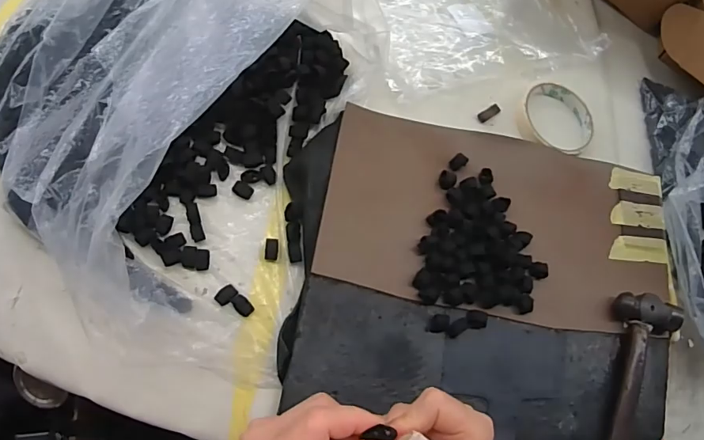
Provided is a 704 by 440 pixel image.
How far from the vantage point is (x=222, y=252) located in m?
0.373

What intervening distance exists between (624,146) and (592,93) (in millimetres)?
70

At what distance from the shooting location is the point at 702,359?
421 millimetres

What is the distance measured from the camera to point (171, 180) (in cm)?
37.5

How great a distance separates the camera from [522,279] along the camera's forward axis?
14.77 inches

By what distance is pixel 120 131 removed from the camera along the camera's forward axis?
0.854 ft

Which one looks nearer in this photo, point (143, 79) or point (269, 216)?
point (143, 79)

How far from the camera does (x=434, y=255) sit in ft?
1.229

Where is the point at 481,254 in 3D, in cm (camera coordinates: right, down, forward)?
(10.2, 3.0, 37.8)

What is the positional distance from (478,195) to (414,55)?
0.154 meters

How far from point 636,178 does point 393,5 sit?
31.8 cm

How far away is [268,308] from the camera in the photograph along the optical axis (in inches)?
14.36

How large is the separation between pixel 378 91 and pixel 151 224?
0.765ft

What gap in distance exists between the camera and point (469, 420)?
0.807ft

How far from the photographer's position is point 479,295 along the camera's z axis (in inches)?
14.40

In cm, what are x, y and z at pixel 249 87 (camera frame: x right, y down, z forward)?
(-8.7, -11.2, 39.7)

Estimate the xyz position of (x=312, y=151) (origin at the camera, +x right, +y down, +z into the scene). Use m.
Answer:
(-0.032, -0.055, 0.394)

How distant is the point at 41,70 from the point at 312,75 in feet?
0.800

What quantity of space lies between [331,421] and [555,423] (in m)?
0.229
